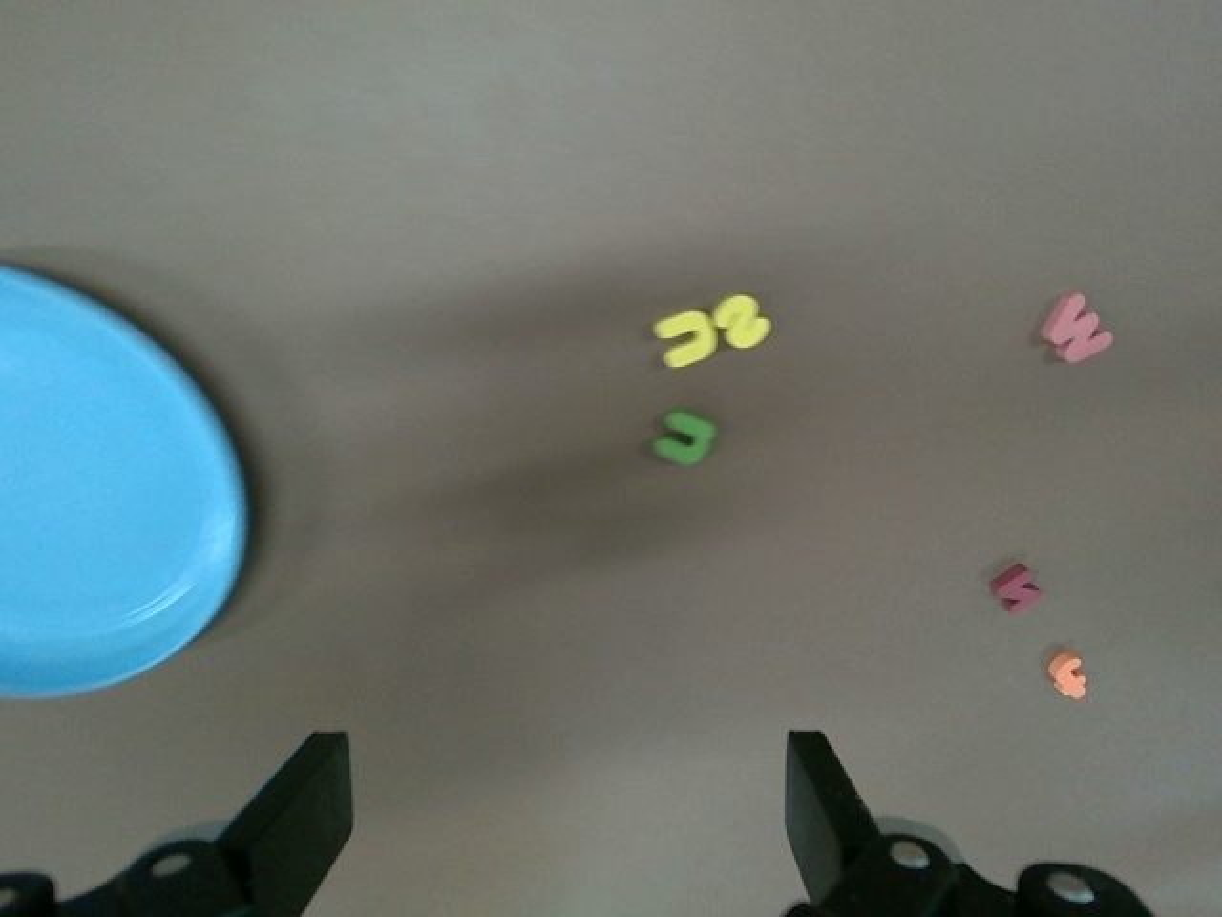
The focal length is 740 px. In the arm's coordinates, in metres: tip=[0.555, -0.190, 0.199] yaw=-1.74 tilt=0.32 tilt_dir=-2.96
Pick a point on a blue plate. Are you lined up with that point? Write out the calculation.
Blue plate: at (121, 472)
Spot straight below the gripper: (544, 432)
Offset right in the picture: about -0.191 m
Offset up in the picture: about -0.004 m
Picture right, in the arm's axes = (cos(yaw), sin(yaw)) = (cos(-1.74), sin(-1.74)) = (-0.168, -0.986)
Picture up, in the arm's axes = (-sin(yaw), cos(yaw)) = (0.986, -0.168)
Move = offset right * picture right + offset up * picture up = -0.191 * (-0.168, -0.986) + (-0.004) * (0.986, -0.168) = (0.028, 0.189) m
Goal = tip + move = (0.555, -0.190) + (0.028, 0.189) = (0.583, -0.001) m
Length of the move = sqrt(0.028^2 + 0.189^2) = 0.191 m
Lined up (within 0.02 m)? 0.191 >= 0.02, so no
